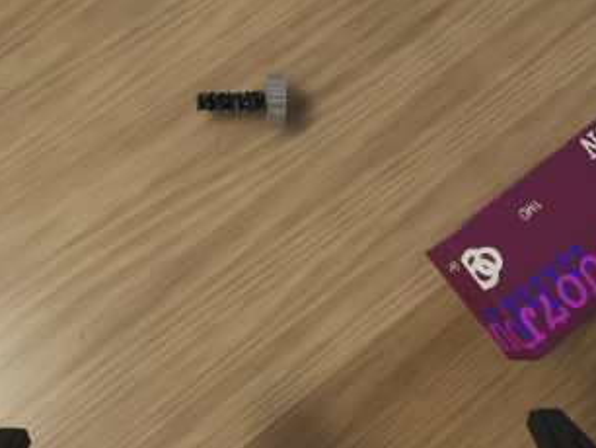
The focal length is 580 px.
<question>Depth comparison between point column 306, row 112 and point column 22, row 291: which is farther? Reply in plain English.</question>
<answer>Point column 306, row 112 is more distant.</answer>
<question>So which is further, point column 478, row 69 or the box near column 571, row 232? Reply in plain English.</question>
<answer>Looks like point column 478, row 69.</answer>
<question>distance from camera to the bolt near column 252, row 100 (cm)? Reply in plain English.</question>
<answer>Maybe 21.6 cm.</answer>
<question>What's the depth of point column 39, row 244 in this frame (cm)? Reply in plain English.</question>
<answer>It's about 20.5 cm away.</answer>
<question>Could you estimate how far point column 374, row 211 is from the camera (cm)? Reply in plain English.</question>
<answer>It's about 22.4 cm away.</answer>
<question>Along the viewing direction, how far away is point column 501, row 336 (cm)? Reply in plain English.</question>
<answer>20.9 cm, roughly.</answer>
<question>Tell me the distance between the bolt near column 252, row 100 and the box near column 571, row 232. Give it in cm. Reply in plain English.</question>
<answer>Just about 12.2 cm.</answer>
